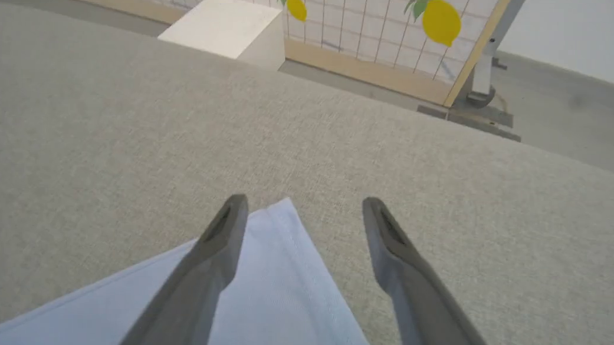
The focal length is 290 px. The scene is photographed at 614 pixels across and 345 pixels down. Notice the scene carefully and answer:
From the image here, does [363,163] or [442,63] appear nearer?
[363,163]

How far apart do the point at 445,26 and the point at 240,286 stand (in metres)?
0.670

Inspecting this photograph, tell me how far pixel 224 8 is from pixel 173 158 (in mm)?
692

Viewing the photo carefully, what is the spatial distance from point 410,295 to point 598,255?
8.07 inches

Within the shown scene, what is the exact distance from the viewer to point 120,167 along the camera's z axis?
208mm

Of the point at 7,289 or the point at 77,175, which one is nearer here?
the point at 7,289

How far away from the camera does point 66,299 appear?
157 mm

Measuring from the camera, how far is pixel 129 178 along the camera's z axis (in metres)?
0.203

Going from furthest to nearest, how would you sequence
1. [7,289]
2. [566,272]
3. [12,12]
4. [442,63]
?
1. [442,63]
2. [12,12]
3. [566,272]
4. [7,289]

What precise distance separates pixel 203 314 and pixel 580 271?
229mm

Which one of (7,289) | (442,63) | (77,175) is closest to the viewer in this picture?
(7,289)

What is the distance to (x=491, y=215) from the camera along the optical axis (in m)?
0.202

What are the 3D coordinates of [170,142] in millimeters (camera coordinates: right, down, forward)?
(-106, -24, 224)

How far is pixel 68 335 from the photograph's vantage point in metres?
0.148

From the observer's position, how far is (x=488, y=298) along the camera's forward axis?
0.169m

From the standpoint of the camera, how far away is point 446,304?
67 millimetres

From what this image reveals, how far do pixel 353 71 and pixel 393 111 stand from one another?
575 millimetres

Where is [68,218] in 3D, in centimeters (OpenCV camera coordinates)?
(-15.9, 3.1, 18.4)

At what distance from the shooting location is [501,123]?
0.745 m

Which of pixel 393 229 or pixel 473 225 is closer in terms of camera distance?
pixel 393 229

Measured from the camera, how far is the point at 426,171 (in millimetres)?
222

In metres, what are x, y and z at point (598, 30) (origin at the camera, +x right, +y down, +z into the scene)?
(0.662, -0.322, 0.654)

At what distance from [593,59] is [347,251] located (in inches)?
35.66
